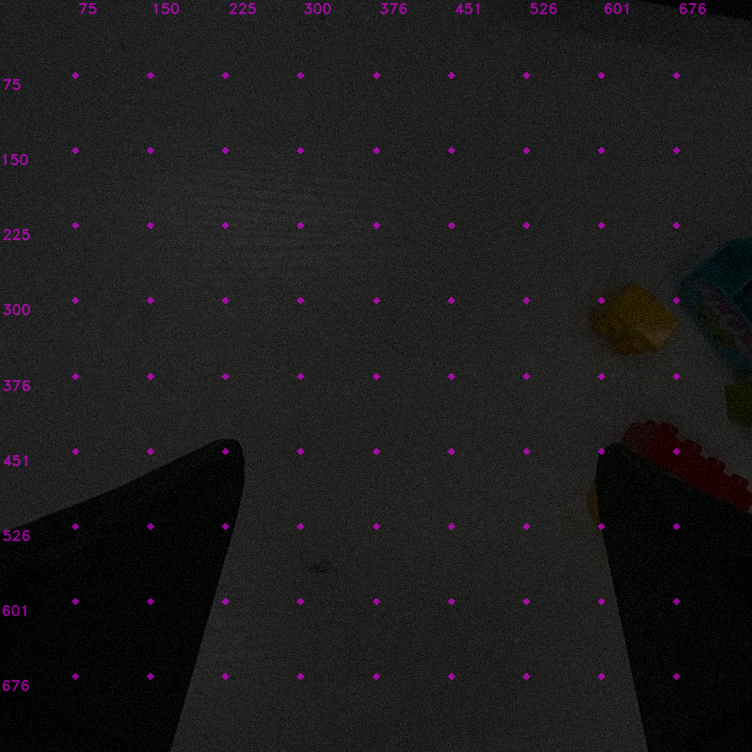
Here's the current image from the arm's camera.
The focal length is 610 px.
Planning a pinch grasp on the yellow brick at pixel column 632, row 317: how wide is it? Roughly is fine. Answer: 0.04 meters
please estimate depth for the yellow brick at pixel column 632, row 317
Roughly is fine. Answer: 0.29 meters
